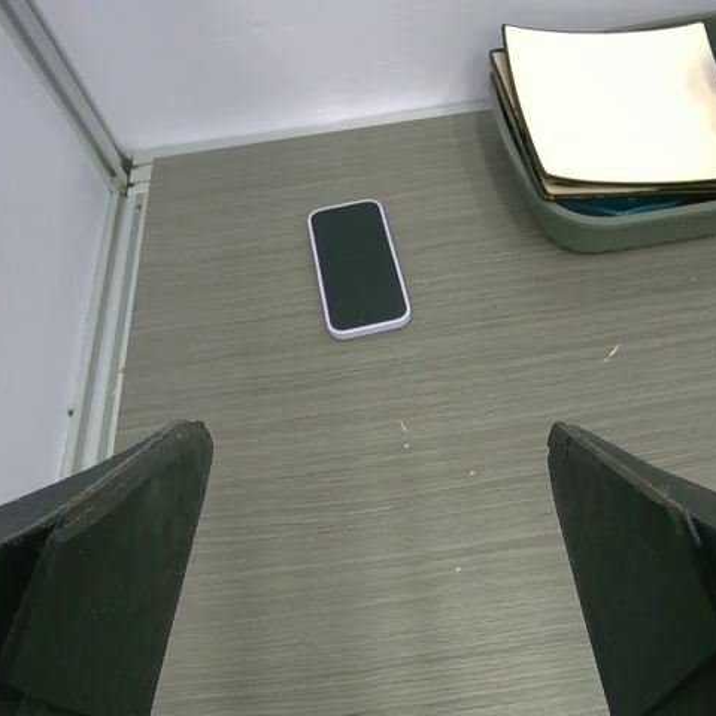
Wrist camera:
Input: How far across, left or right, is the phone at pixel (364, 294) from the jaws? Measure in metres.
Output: 0.018 metres left
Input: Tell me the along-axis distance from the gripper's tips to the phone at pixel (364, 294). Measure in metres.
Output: 0.306 metres
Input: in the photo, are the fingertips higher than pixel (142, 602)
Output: yes
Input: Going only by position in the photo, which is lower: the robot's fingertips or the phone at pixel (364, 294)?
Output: the robot's fingertips
